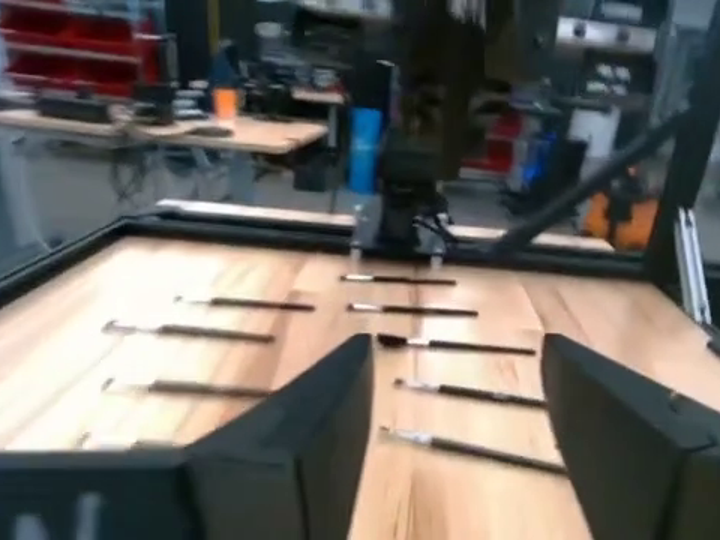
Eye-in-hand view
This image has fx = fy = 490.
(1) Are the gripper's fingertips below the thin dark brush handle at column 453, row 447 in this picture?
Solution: no
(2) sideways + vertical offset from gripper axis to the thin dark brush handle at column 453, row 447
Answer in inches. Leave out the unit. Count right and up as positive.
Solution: (0.6, -6.8)
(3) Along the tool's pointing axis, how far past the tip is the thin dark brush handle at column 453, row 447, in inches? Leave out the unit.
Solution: 7.0
